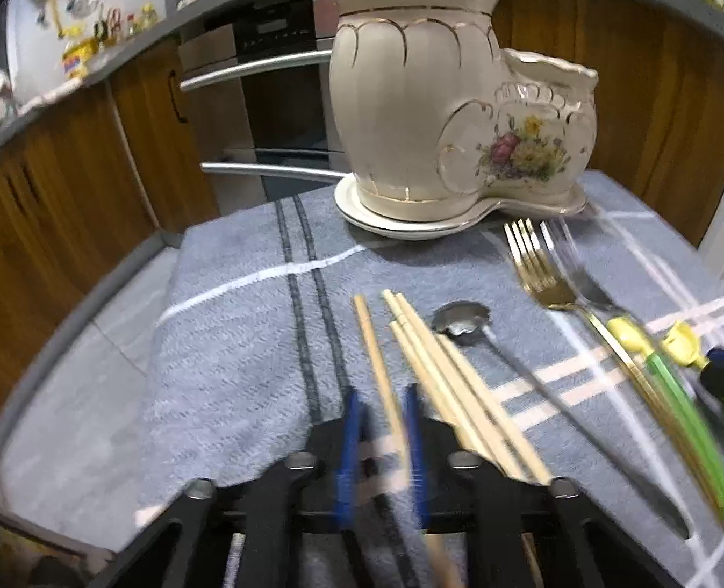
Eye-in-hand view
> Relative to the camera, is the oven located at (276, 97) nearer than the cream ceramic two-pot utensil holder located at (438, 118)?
no
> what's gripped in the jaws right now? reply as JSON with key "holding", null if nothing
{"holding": null}
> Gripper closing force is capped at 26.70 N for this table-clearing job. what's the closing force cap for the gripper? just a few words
26.70 N
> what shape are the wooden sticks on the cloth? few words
long, thin and straight
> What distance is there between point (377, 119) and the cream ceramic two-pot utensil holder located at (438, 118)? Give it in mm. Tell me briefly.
I'd say 28 millimetres.
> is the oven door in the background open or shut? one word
shut
